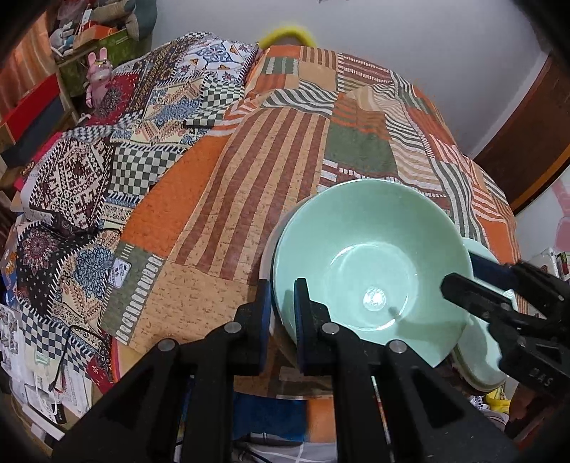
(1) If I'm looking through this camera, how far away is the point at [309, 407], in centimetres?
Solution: 12.7 cm or so.
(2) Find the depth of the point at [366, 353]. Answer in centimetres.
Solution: About 6.2 cm from the camera.
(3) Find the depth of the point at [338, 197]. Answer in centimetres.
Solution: The camera is 15.6 cm from the point at [338, 197].
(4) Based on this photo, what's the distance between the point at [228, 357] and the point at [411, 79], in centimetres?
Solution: They're about 185.1 cm apart.
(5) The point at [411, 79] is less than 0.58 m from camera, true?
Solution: nope
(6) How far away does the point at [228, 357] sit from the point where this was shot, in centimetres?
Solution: Its depth is about 6.5 cm.
